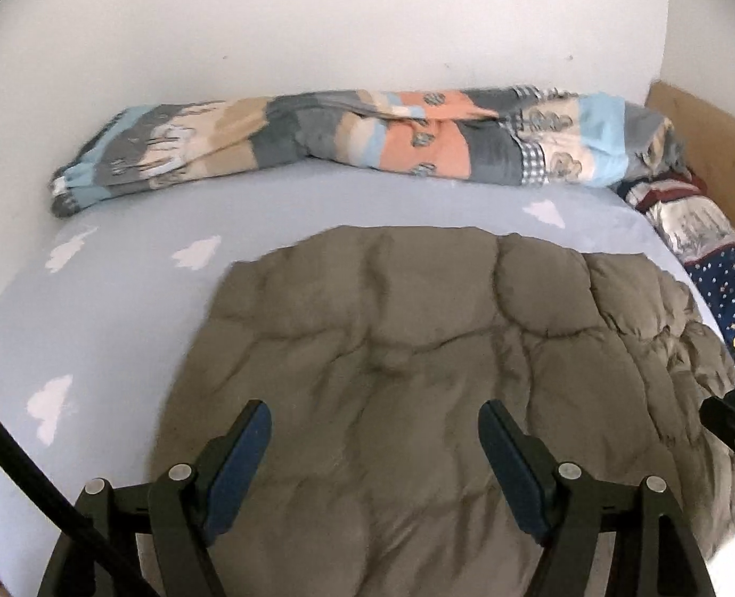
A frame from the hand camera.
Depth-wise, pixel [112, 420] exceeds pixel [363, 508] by 112 millimeters.
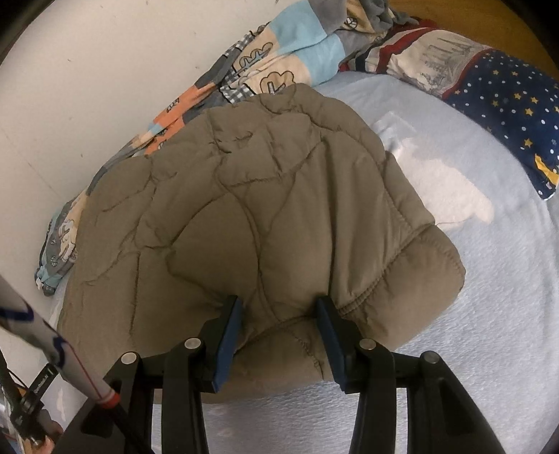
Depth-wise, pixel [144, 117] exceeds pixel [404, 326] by 694 millimeters.
